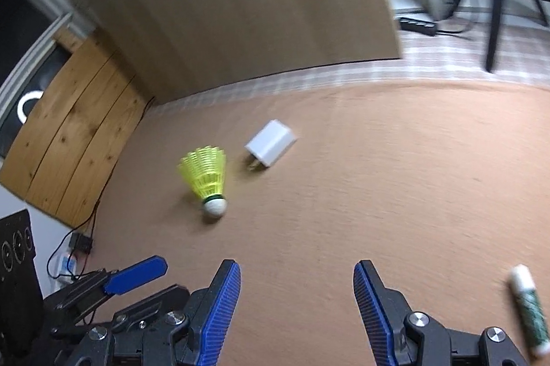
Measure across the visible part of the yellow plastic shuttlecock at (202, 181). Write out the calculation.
Physical span ≈ 7.3 cm
Endpoints: (201, 147), (203, 209)
Apparent span = sqrt((203 - 201)^2 + (209 - 147)^2) = 62 px
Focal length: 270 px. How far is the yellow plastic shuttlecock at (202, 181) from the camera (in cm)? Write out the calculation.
Depth = focal length * physical span / apparent span = 270 * 7.3 / 62 = 31.8 cm
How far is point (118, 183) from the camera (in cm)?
51.3
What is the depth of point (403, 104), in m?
0.266
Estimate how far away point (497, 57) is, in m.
0.235
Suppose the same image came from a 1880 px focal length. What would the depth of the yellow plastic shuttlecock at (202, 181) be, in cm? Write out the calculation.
Depth = focal length * physical span / apparent span = 1880 * 7.3 / 62 = 221.4 cm
